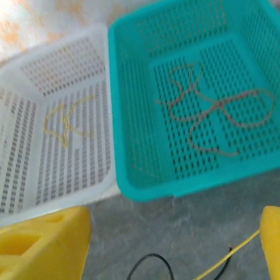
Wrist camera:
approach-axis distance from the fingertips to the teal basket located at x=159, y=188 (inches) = 6
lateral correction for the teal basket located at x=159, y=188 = left
